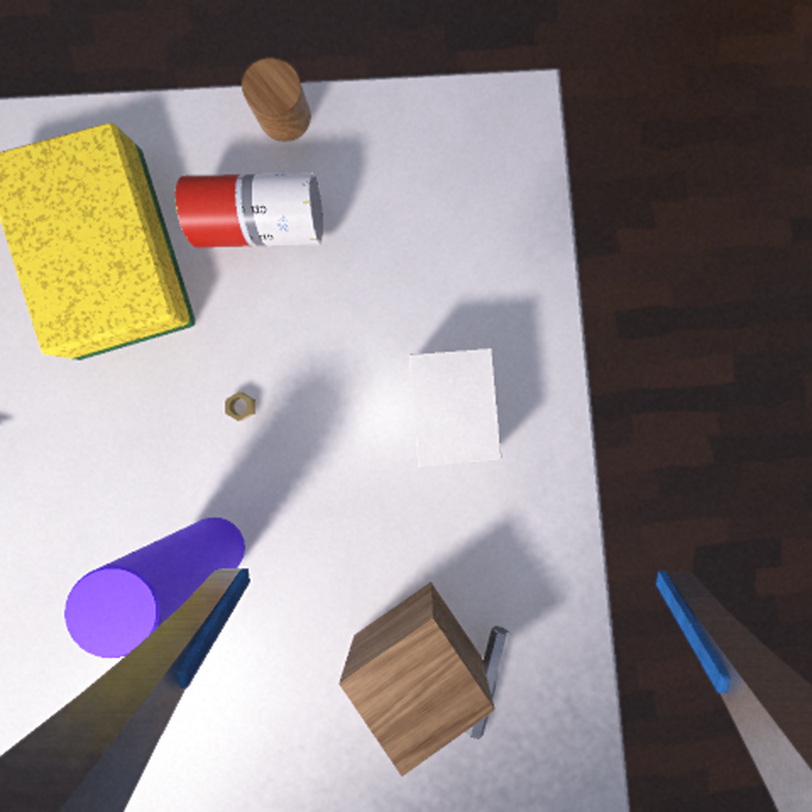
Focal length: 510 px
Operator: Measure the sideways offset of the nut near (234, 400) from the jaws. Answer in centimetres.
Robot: Left: 11 centimetres.
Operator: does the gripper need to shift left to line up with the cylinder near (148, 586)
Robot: Yes.
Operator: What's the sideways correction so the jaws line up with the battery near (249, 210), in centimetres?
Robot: Left: 9 centimetres.
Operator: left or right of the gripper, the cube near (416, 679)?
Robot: Left.
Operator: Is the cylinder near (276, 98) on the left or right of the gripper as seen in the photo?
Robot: Left.
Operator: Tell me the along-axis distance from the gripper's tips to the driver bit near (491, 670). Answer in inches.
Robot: 3 inches.
